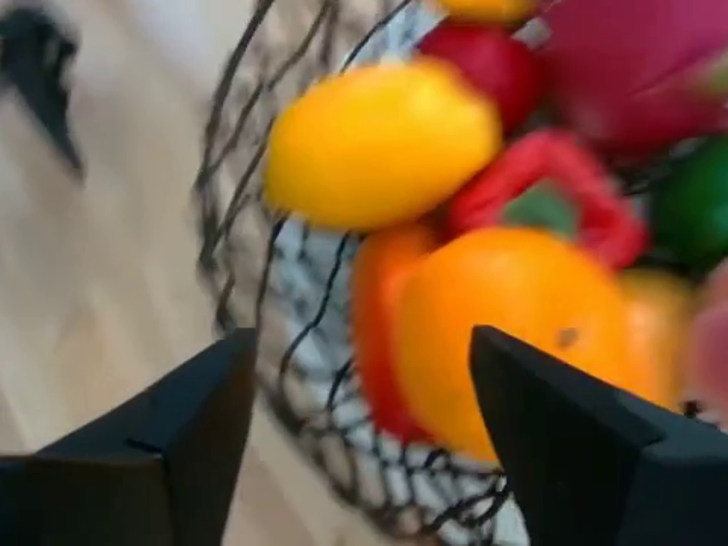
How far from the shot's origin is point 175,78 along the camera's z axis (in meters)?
0.380

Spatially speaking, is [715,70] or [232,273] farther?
[232,273]

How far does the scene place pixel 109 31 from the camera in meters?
0.406

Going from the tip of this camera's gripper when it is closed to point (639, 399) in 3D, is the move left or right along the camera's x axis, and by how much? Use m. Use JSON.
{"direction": "right", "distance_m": 0.037}

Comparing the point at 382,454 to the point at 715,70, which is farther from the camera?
the point at 382,454

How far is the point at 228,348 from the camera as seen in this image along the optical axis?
0.092m

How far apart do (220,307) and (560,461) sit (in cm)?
27.1

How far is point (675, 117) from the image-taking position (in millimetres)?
180

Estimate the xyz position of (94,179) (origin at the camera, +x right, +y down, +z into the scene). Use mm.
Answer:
(-211, -73, 373)

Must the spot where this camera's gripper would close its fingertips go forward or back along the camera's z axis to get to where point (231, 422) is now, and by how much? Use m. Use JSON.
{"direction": "back", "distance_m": 0.025}

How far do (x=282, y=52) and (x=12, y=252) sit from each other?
0.263m

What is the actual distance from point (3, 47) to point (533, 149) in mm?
283

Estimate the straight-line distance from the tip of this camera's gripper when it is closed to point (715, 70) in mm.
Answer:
150

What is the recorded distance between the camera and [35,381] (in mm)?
340

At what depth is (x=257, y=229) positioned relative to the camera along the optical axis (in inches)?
12.80

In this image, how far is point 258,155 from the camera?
1.143 ft

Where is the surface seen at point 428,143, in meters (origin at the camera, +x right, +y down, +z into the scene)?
(0.022, -0.045, 0.175)

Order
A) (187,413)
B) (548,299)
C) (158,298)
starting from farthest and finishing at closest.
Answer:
(158,298)
(548,299)
(187,413)

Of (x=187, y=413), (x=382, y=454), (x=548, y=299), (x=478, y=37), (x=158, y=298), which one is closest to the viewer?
(x=187, y=413)

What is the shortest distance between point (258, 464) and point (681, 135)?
25.6cm

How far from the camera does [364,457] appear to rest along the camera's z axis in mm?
272

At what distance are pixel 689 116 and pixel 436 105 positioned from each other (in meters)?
0.088

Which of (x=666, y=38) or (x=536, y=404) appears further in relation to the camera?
(x=666, y=38)

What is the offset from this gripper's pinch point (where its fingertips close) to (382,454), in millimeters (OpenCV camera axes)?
(7, 80, 161)

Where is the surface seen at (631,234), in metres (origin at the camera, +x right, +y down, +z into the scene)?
(0.090, -0.013, 0.173)

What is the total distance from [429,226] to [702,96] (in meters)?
0.100

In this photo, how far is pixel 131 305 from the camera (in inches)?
13.33
